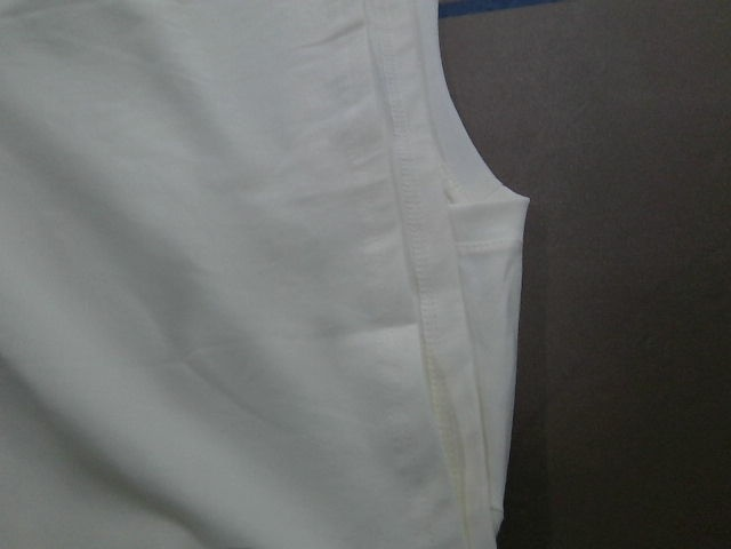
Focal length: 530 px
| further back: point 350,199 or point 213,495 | point 350,199 |
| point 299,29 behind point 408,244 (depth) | 5 cm |
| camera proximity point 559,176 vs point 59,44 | point 559,176 |
